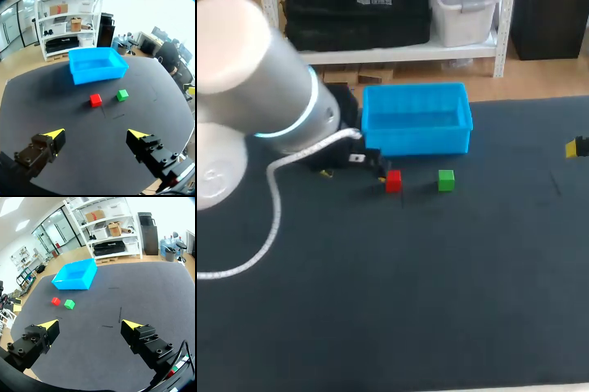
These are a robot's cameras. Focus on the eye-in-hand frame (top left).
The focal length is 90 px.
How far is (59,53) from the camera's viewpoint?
5.114ft

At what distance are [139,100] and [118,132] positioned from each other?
0.17 meters

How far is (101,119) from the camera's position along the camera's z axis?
0.26 metres

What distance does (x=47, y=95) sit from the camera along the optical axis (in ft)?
0.94

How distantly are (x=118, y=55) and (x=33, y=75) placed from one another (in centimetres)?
43.5

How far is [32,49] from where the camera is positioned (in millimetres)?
1779

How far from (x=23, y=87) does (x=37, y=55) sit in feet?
6.60

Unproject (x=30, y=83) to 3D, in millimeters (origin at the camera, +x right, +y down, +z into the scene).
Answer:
(-315, -70, 307)

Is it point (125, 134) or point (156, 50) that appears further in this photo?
point (156, 50)

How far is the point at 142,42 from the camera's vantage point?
2.09m

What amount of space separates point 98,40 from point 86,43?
1.078 ft

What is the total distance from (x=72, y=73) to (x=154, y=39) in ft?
8.79

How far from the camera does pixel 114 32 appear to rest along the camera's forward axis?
168.0 cm

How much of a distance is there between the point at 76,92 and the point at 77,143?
178 mm

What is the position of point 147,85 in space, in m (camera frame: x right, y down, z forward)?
(0.261, -0.065, 0.383)

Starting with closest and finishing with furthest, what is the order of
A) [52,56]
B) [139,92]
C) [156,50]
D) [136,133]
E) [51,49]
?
[136,133] < [139,92] < [51,49] < [52,56] < [156,50]

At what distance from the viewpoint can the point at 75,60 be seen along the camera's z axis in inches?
15.19

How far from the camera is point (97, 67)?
39.1cm

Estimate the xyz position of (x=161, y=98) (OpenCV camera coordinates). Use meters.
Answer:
(0.331, 0.003, 0.352)

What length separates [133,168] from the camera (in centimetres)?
18.4

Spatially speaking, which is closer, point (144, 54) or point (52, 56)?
point (52, 56)

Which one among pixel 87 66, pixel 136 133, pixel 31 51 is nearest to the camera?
pixel 136 133

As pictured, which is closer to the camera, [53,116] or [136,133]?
[136,133]
